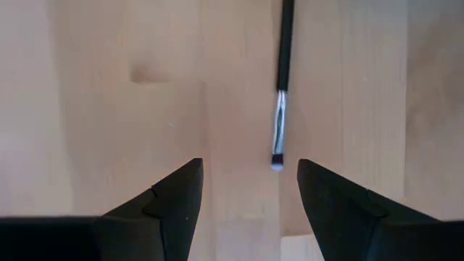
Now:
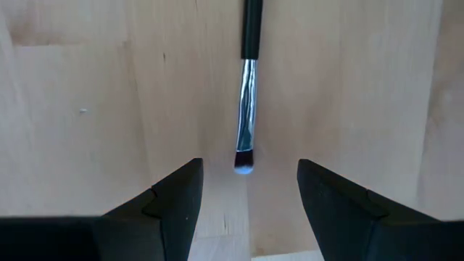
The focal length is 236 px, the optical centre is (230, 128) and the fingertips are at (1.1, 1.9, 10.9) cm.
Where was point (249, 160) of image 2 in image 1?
[280, 160]
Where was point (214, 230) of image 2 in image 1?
[253, 213]
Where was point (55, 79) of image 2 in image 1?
[154, 104]
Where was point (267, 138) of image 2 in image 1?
[293, 145]
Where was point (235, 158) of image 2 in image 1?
[272, 158]
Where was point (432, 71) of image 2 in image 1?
[405, 100]
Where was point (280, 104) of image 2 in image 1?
[302, 121]
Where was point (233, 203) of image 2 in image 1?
[268, 192]
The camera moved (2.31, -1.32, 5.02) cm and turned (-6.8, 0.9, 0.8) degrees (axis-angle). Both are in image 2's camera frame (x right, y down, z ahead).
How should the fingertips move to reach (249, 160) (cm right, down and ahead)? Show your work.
Match in image 1: (280, 160)
Lens distortion: small
Corrected for the turn = (280, 160) rotated by (6.8, -0.9, -0.8) degrees = (276, 131)
Shift in y = 131 − 160 = -29 px
Pixels from centre = 131 − 128 = 3 px
Depth = (focal length × move down − pixels from centre × move ahead) / shift = (236 × (-1.32) − 3 × 5.02) / (-29) = (-311.52 − 15.06) / (-29) = -326.58 / (-29) = 11.3 cm
Right of the camera = (x − centre x) × depth / focal length = (249 − 230) × 11.3 / 236 = 0.9 cm
Down from the camera = (y − centre y) × depth / focal length = (160 − 128) × 11.3 / 236 = 1.5 cm
From the fingertips = (right, down, depth) − fingertips = (0.9, 1.5, 11.3) − (1.1, 1.9, 10.9) = (-0.2, -0.4, 0.4) cm
Between the fingers? yes
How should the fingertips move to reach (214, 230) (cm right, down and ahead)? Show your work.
Match in image 1: (253, 213)
Lens distortion: small
Corrected for the turn = (253, 213) rotated by (6.8, -0.9, -0.8) degrees = (249, 182)
Shift in y = 182 − 230 = -48 px
Pixels from centre = 182 − 128 = 54 px
Depth = (focal length × move down − pixels from centre × move ahead) / shift = (236 × (-1.32) − 54 × 5.02) / (-48) = (-311.52 − 271.08) / (-48) = -582.6 / (-48) = 12.1 cm
Right of the camera = (x − centre x) × depth / focal length = (214 − 230) × 12.1 / 236 = -0.8 cm
Down from the camera = (y − centre y) × depth / focal length = (230 − 128) × 12.1 / 236 = 5.2 cm
From the fingertips = (right, down, depth) − fingertips = (-0.8, 5.2, 12.1) − (1.1, 1.9, 10.9) = (-1.9, 3.3, 1.2) cm
Between the fingers? no
